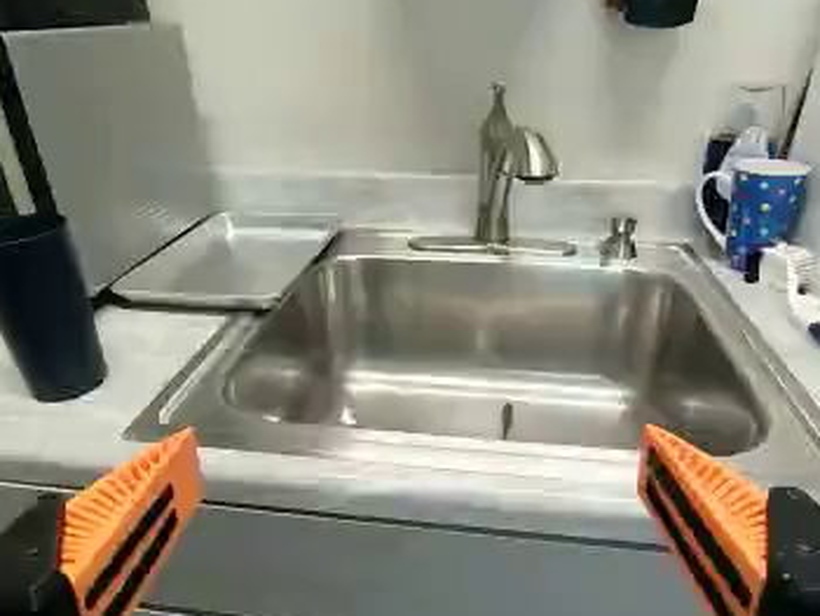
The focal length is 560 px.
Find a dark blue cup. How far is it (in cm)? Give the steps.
Position in the image: (36, 312)
Opposite edges: (6, 219), (66, 399)
Span in the image = sqrt((66 - 6)**2 + (399 - 219)**2) = 190 px
True span ~ 17.9 cm
Distance from the camera = focal length * true span / span in the image = 560 * 17.9 / 190 = 52.8 cm
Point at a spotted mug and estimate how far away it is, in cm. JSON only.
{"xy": [767, 204], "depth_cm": 72.9}
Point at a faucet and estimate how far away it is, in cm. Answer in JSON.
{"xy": [497, 181], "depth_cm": 78.4}
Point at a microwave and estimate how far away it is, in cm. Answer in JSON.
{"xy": [104, 144], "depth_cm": 67.7}
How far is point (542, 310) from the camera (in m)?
0.847
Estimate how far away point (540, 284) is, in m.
0.836
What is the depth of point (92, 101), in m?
0.652
